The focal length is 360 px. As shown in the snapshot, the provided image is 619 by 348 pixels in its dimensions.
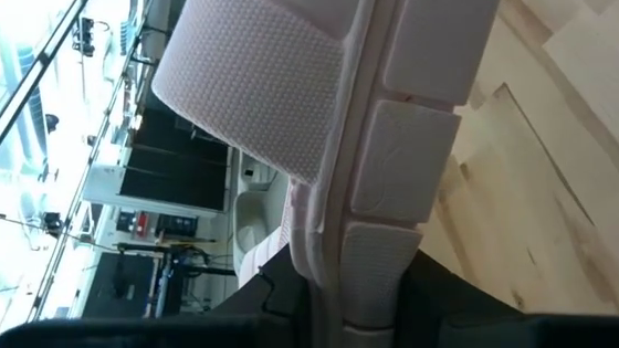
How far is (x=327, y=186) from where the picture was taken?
70 millimetres

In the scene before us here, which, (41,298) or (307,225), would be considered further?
(41,298)

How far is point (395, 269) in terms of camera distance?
0.07 m

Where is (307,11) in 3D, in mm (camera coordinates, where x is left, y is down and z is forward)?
(0, -29, 65)

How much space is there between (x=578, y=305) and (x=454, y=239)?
0.455ft

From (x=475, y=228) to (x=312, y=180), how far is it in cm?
35.6

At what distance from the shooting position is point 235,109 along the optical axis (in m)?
0.07

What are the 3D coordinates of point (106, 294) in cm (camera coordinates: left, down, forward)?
(165.9, 98.6, 288.3)

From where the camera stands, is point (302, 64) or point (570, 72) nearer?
point (302, 64)

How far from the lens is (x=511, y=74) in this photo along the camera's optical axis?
0.38 m

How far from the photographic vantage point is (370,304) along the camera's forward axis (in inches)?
3.01

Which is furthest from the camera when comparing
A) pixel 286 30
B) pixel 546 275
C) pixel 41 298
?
pixel 41 298

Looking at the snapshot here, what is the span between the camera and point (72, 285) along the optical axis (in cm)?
370.5

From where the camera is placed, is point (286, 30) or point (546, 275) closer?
point (286, 30)

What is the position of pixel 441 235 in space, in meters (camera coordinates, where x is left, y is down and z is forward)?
(-0.155, 0.073, 0.418)

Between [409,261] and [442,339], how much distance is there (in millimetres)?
20

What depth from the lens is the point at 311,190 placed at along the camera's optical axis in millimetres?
70

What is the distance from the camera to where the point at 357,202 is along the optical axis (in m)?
0.07

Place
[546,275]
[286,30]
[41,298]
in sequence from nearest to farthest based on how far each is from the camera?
[286,30]
[546,275]
[41,298]

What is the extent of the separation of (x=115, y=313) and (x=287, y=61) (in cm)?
339.6

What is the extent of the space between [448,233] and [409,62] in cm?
38.1

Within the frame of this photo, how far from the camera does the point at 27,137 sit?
3.72 metres
